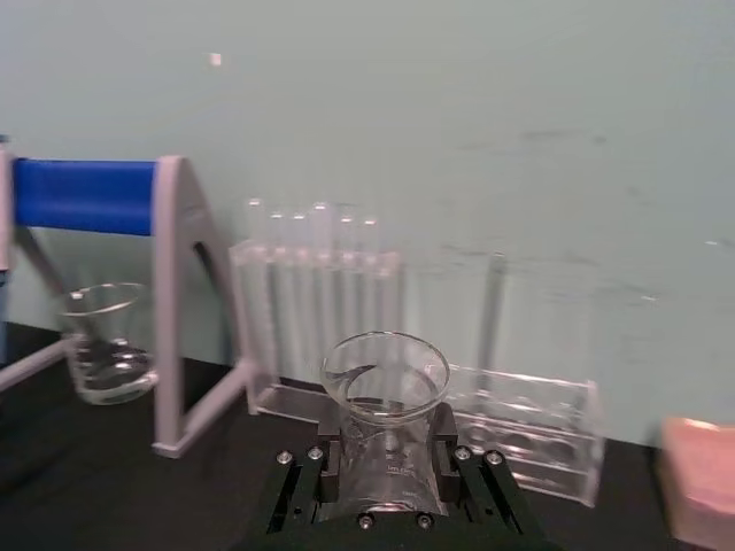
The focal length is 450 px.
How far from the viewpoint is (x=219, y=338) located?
22.33 inches

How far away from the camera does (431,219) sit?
422mm

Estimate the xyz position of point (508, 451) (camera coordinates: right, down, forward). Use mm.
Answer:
(129, 159, 407)

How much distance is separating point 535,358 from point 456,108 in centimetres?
24.3

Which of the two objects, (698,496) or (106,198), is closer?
(698,496)

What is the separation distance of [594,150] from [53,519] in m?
0.521

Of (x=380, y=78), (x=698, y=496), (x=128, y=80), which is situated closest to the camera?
(x=698, y=496)

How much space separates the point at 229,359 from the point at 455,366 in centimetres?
29.0

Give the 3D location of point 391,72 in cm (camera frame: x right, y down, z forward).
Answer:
(2.3, -17.5, 38.9)

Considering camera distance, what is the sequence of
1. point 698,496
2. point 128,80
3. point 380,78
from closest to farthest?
1. point 698,496
2. point 380,78
3. point 128,80

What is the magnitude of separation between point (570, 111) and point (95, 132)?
1.647 feet

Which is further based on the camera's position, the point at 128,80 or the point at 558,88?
the point at 128,80

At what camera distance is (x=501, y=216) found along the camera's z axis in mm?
399

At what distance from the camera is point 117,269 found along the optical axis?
580 mm

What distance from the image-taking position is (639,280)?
378 mm

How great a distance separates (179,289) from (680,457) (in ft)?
1.433

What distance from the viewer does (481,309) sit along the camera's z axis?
435mm

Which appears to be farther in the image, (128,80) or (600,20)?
(128,80)

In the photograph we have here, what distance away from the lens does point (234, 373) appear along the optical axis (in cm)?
53.1

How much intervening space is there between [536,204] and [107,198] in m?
0.389

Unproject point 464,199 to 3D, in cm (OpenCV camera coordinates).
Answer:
(8.9, -6.9, 40.5)

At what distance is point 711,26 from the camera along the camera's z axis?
0.308 m

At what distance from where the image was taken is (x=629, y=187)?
0.357m
